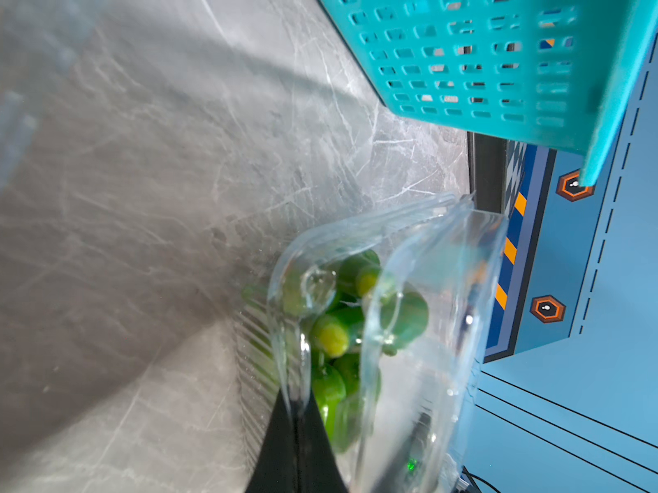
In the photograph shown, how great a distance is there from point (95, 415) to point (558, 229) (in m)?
0.616

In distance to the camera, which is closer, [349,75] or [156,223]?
[156,223]

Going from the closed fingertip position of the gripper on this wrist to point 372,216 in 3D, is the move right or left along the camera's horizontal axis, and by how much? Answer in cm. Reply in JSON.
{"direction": "right", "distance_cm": 4.0}

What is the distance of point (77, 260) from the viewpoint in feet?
0.237

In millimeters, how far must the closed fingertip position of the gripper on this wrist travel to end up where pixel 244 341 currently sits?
44

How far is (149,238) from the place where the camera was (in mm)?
86

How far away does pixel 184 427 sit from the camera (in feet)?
0.364

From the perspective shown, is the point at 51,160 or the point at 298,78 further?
the point at 298,78

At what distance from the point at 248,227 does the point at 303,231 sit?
3.6cm

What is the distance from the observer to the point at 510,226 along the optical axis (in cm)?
53.5

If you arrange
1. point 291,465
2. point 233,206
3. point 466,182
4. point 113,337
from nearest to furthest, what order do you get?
1. point 291,465
2. point 113,337
3. point 233,206
4. point 466,182

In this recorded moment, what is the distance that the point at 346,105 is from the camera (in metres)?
0.156

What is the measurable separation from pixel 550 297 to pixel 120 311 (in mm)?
617

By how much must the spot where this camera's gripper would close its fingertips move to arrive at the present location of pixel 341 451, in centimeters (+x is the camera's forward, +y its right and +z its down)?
(3.8, 1.6, 4.2)

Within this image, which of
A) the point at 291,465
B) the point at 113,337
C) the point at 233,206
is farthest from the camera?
the point at 233,206

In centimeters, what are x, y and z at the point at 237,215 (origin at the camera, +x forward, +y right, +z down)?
(11.2, -3.9, -1.2)

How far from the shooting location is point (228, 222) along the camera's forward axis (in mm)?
109

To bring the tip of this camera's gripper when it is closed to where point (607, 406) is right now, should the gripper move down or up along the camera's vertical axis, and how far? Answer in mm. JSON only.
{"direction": "down", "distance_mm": 187}

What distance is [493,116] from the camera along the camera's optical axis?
0.461 feet

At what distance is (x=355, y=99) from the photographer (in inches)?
6.38

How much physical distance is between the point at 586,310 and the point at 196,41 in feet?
2.049

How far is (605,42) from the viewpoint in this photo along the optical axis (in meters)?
0.092

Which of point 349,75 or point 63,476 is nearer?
point 63,476

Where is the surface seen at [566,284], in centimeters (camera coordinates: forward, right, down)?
(50.1, 38.3, 5.8)

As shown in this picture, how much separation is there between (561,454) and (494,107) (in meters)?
0.656

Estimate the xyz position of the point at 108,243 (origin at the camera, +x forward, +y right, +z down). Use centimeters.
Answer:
(7.7, -6.8, -0.1)

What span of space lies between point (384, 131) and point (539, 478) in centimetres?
69.4
